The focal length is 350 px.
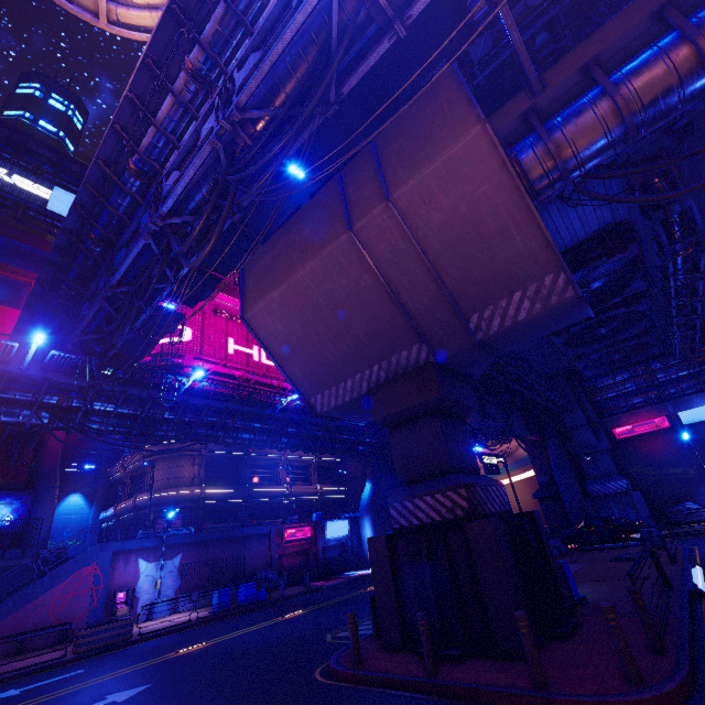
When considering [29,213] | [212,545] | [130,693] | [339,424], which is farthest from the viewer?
[29,213]

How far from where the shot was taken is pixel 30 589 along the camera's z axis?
62.2ft

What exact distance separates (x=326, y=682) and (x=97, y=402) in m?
18.7

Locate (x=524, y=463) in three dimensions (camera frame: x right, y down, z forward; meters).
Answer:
(29.21, 18.76, 59.72)

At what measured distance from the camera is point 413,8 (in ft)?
28.5

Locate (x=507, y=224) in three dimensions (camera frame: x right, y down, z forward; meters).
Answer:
(3.94, -3.27, 8.97)

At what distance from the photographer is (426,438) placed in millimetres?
11305

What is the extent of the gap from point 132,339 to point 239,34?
23.6m

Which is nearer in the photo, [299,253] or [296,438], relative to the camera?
[299,253]

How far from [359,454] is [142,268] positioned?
28292mm

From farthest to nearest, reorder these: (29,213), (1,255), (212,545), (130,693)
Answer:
(29,213)
(1,255)
(212,545)
(130,693)

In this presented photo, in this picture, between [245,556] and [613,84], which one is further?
[245,556]

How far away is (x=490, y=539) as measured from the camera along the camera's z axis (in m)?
8.46

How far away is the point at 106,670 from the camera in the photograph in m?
12.8

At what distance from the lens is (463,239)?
375 inches

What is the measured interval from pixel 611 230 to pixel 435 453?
40.5ft

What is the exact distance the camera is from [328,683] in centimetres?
838

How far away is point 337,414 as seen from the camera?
48.9ft

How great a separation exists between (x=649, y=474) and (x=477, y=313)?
30598 millimetres

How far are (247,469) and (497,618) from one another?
3413 cm

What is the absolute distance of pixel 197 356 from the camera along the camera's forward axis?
1410 inches

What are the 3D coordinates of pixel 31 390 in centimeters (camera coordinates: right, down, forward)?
(-1638, 194, 1798)

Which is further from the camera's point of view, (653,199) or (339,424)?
(339,424)
